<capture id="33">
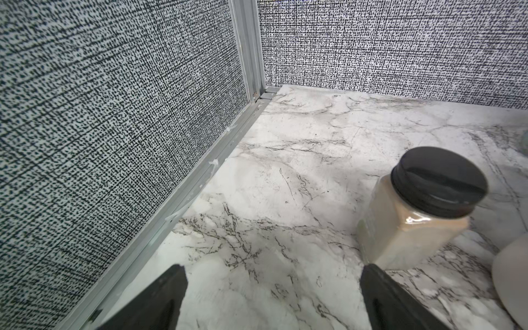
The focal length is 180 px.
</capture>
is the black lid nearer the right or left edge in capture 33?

right

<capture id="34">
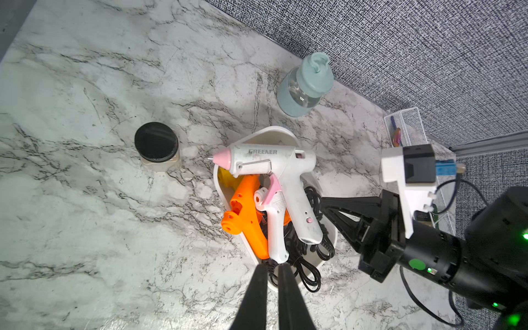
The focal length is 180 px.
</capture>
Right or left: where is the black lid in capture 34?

left

